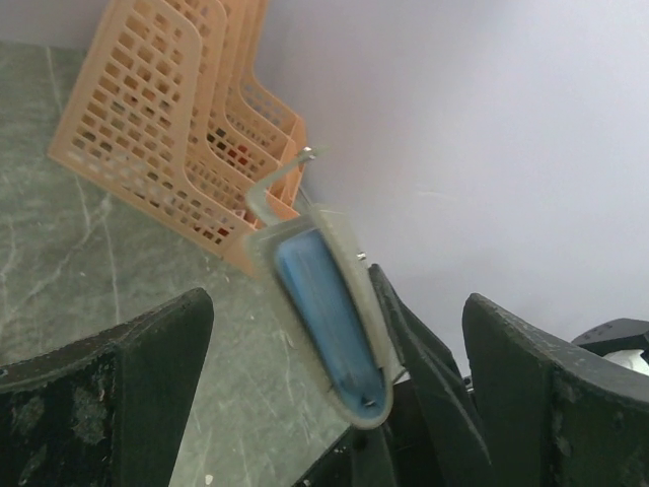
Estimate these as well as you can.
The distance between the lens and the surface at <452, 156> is 28.9 inches.
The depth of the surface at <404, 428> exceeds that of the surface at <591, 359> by 5.2 inches.
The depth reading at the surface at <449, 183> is 29.4 inches.
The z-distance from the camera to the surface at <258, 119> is 30.0 inches.
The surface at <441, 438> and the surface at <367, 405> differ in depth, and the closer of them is the surface at <367, 405>.
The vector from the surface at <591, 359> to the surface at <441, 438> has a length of 4.5 inches.
